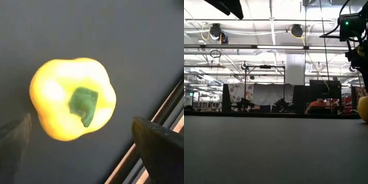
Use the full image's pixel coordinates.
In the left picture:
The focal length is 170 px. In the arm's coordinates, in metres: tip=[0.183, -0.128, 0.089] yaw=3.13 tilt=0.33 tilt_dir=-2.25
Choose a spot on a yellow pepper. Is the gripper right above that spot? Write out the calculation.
Yellow pepper: at (72, 98)
Where the gripper would land: (73, 112)
Offset right in the image ≈ -0.002 m
Offset up in the image ≈ 0.012 m
Image right, in the arm's axes = (cos(yaw), sin(yaw)) = (cos(3.13), sin(3.13)) = (-1.000, 0.012)
Image up, in the arm's axes = (-sin(yaw), cos(yaw)) = (-0.012, -1.000)
Move = offset right × image right + offset up × image up = -0.002 × (-1.000, 0.012) + 0.012 × (-0.012, -1.000) = (0.002, -0.012) m
New position = tip + move = (0.183, -0.128) + (0.002, -0.012) = (0.185, -0.140) m
Length of the move = √(0.002² + (-0.012)²) = 0.012 m
Lined up (within 0.02 m)? 0.012 < 0.02, so yes
